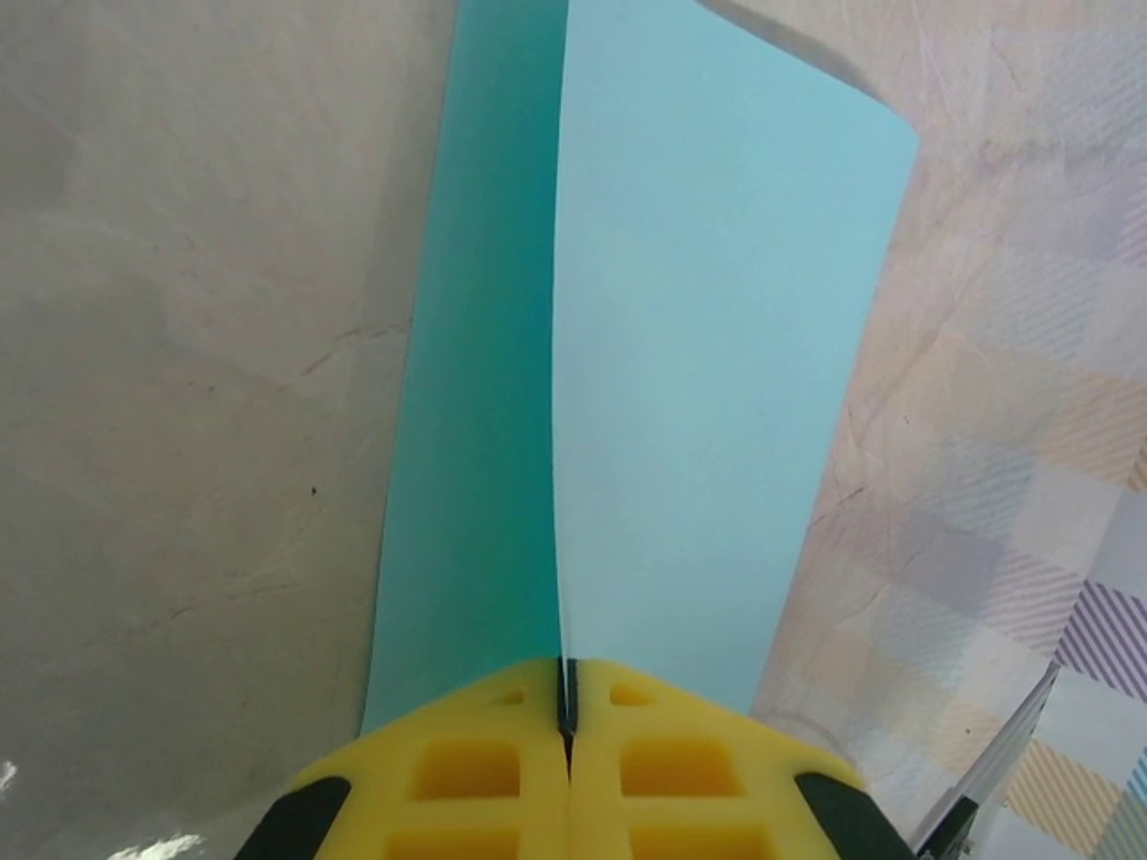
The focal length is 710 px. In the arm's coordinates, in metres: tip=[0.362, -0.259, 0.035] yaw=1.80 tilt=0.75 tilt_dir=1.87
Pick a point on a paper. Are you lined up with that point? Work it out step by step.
Paper: pixel (730, 180)
Where the gripper would land if lowered vertically: (498, 643)
Gap right in the image ≈ 0.042 m
Gap up in the image ≈ 0.063 m
Image right, in the arm's axes = (cos(yaw), sin(yaw)) = (cos(1.80), sin(1.80)) = (-0.227, 0.974)
Image up, in the arm's axes = (-sin(yaw), cos(yaw)) = (-0.974, -0.227)
Move = gap right × image right + gap up × image up = 0.042 × (-0.227, 0.974) + 0.063 × (-0.974, -0.227) = (-0.071, 0.027) m
New position = tip + move = (0.362, -0.259) + (-0.071, 0.027) = (0.291, -0.232) m
Length of the move = √((-0.071)² + 0.027²) = 0.076 m
Lined up (within 0.02 m)? 0.076 ≥ 0.02, so no
